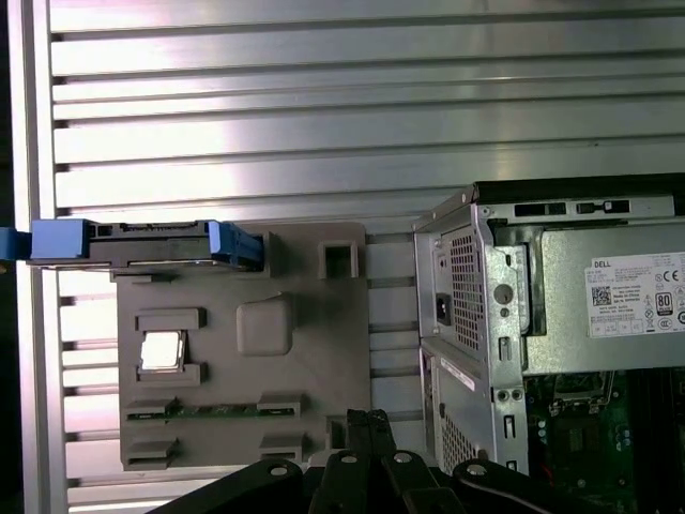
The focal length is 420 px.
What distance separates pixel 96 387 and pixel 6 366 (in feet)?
0.315

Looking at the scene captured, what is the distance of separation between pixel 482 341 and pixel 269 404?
0.658 ft

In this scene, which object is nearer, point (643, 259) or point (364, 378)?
point (643, 259)

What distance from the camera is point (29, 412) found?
36.9cm

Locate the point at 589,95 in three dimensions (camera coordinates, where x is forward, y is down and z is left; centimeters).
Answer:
(38.8, -15.4, -22.9)

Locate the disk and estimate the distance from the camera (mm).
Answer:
(146, 241), 221 mm

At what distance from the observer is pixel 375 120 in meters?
0.383

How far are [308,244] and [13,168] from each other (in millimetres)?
286

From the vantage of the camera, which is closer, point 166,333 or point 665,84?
point 166,333

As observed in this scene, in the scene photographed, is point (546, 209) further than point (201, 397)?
No

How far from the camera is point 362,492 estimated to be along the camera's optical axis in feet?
0.306

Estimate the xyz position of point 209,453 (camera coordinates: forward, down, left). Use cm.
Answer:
(36.3, 16.6, 11.5)

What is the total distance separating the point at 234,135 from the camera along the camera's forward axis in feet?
1.247

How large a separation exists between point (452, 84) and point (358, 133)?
9.8cm

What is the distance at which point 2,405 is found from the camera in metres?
0.386

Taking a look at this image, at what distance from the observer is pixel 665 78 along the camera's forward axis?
39.0cm

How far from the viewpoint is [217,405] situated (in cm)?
36.5

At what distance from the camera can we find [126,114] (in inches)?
14.92
